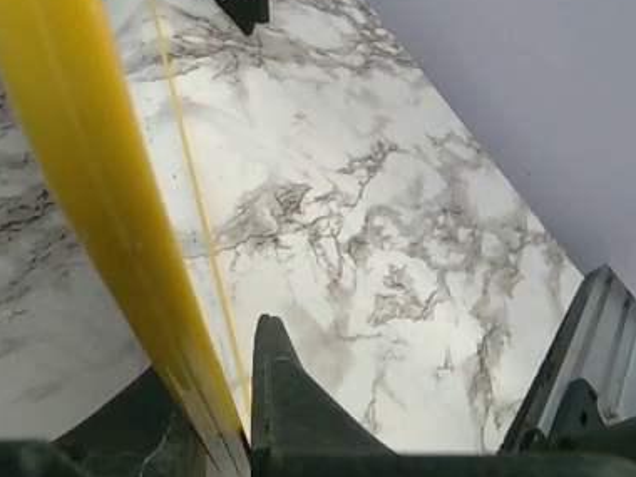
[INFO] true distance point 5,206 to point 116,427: 9 in.
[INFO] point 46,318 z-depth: 10 in.
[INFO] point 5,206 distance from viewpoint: 11 in.
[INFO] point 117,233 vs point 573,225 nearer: Point 117,233.
